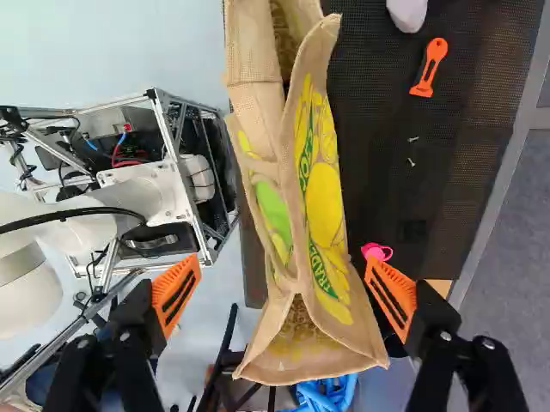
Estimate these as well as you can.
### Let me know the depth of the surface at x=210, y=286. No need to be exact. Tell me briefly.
1514 millimeters, roughly.

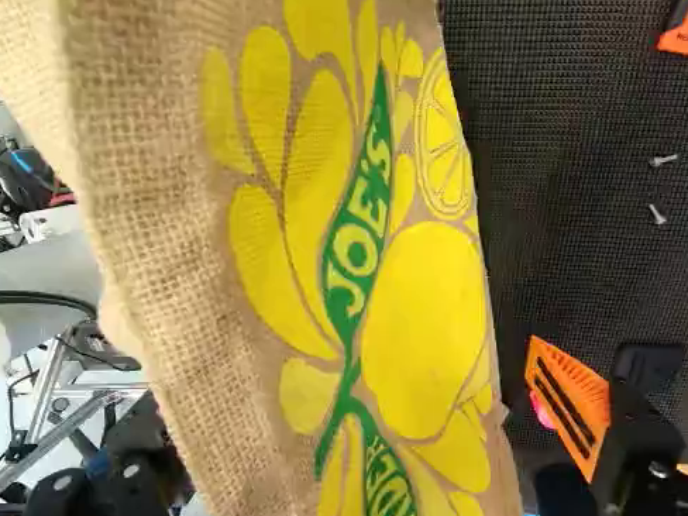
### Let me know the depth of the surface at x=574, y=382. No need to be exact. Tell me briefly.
123 millimeters, roughly.

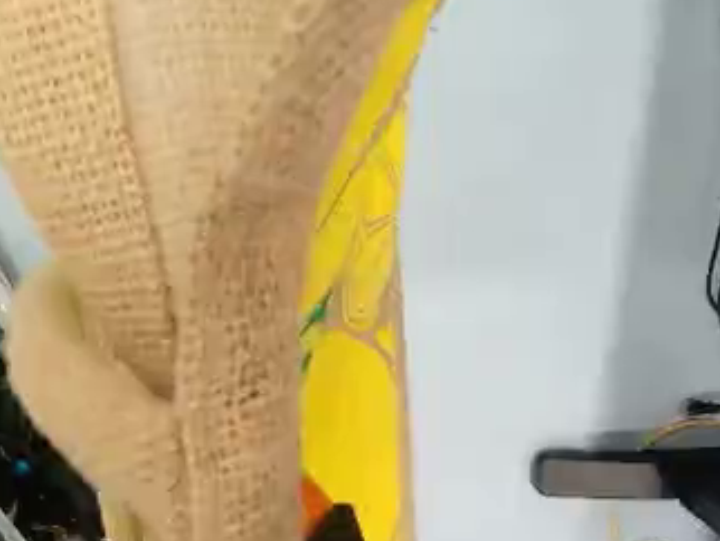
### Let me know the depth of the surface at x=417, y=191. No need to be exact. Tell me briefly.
748 millimeters, roughly.

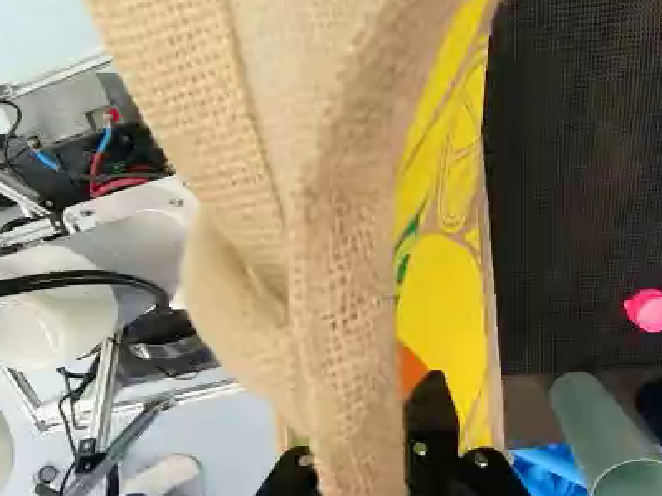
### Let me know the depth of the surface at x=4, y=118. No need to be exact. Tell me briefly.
703 millimeters, roughly.

